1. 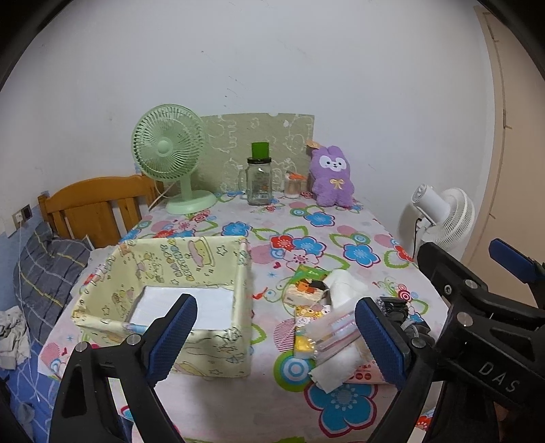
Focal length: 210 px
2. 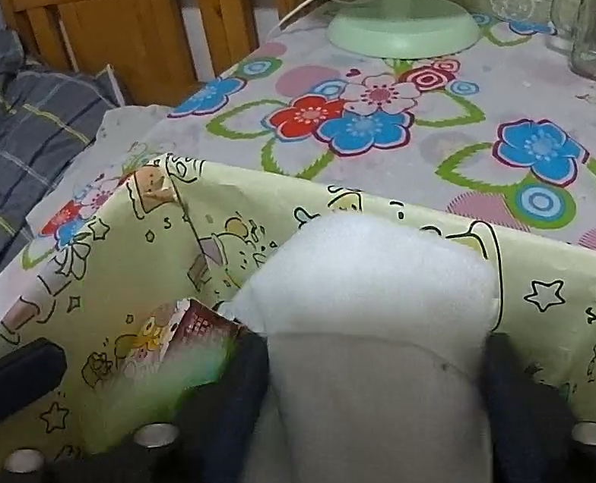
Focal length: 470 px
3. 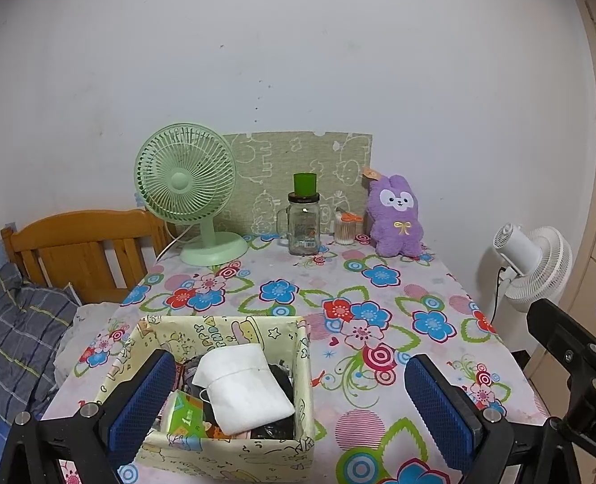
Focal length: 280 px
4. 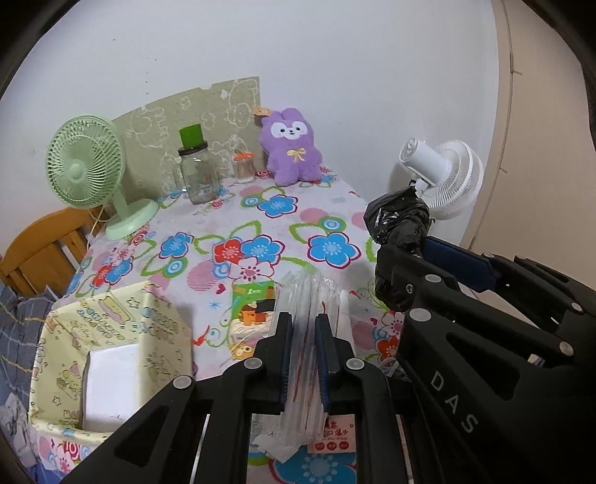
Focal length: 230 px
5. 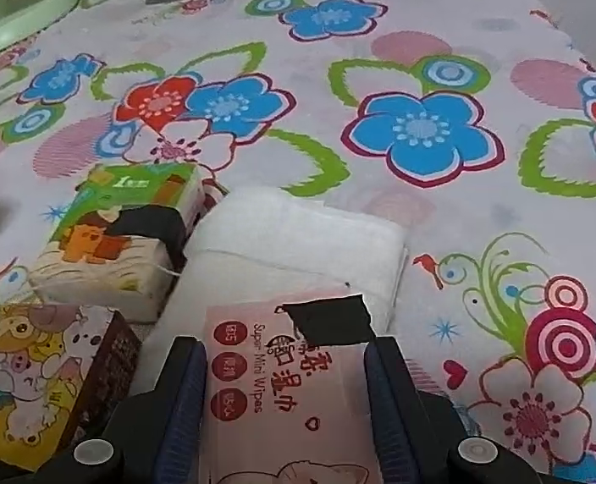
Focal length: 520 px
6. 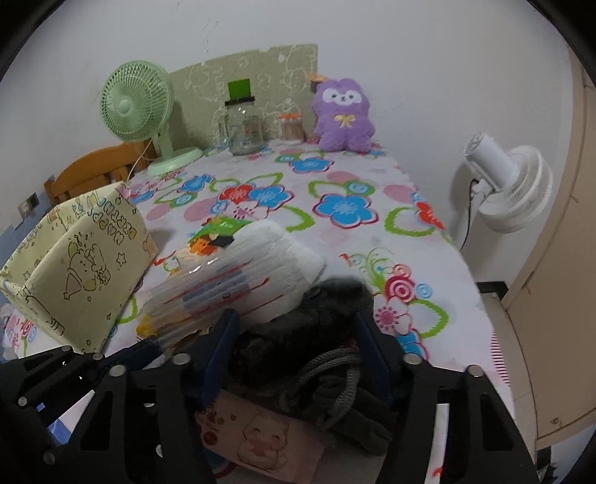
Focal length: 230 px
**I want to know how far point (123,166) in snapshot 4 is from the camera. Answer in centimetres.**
34.4

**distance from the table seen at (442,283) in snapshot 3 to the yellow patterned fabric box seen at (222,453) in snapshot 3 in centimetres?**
52.8

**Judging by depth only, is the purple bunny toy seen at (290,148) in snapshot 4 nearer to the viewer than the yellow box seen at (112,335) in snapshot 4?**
no

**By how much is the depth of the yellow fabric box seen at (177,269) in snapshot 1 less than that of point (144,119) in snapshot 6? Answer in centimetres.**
8.2

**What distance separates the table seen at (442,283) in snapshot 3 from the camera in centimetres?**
52.9

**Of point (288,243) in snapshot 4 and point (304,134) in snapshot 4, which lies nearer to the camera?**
point (288,243) in snapshot 4

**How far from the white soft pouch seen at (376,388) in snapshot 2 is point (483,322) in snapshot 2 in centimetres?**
3.4

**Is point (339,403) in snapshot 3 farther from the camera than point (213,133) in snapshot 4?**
no

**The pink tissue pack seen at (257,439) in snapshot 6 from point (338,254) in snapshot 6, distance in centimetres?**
17.0

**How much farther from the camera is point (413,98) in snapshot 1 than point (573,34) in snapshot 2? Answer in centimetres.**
18.6

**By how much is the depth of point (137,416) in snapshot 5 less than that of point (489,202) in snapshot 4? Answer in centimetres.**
75.2

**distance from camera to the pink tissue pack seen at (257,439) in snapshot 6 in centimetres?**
9.3

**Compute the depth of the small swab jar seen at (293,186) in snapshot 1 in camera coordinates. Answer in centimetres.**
66.4

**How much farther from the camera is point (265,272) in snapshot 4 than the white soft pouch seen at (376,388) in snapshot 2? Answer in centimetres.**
20.9

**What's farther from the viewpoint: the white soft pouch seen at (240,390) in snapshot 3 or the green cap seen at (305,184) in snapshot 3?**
green cap

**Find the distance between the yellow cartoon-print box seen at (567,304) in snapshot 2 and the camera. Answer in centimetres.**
13.5

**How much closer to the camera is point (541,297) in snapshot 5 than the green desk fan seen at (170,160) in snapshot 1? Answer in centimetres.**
28.8

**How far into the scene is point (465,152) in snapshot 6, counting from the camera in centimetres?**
44.8

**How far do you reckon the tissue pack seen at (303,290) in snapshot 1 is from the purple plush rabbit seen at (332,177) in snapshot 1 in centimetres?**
43.1

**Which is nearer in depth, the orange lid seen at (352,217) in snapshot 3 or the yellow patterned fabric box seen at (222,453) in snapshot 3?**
yellow patterned fabric box

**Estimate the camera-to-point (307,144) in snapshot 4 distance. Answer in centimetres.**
50.8

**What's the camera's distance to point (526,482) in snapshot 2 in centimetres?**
6.7

